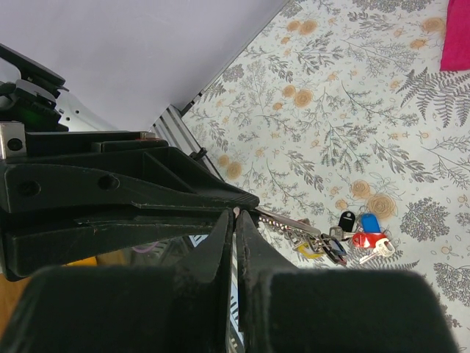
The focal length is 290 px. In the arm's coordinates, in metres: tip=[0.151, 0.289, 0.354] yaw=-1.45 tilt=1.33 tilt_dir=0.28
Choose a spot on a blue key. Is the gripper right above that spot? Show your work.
Blue key: at (369, 222)
Going straight down, the gripper lands at: (366, 272)
Gap right in the image ≈ 0.018 m
Gap up in the image ≈ 0.070 m
Image right, in the arm's axes = (cos(yaw), sin(yaw)) = (cos(-1.45), sin(-1.45)) = (0.121, -0.993)
Image up, in the arm's axes = (-sin(yaw), cos(yaw)) = (0.993, 0.121)
Move = gap right × image right + gap up × image up = 0.018 × (0.121, -0.993) + 0.070 × (0.993, 0.121) = (0.072, -0.009) m
Target = tip + move = (0.151, 0.289) + (0.072, -0.009) = (0.223, 0.280) m
Length of the move = √(0.072² + (-0.009)²) = 0.073 m
Lined up (within 0.02 m)? 0.073 ≥ 0.02, so no
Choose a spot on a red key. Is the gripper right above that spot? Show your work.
Red key: at (361, 239)
Going straight down, the gripper lands at: (366, 272)
Gap right in the image ≈ 0.002 m
Gap up in the image ≈ 0.047 m
Image right, in the arm's axes = (cos(yaw), sin(yaw)) = (cos(-1.45), sin(-1.45)) = (0.121, -0.993)
Image up, in the arm's axes = (-sin(yaw), cos(yaw)) = (0.993, 0.121)
Move = gap right × image right + gap up × image up = 0.002 × (0.121, -0.993) + 0.047 × (0.993, 0.121) = (0.047, 0.004) m
Target = tip + move = (0.151, 0.289) + (0.047, 0.004) = (0.198, 0.293) m
Length of the move = √(0.047² + 0.004²) = 0.047 m
Lined up (within 0.02 m)? 0.047 ≥ 0.02, so no
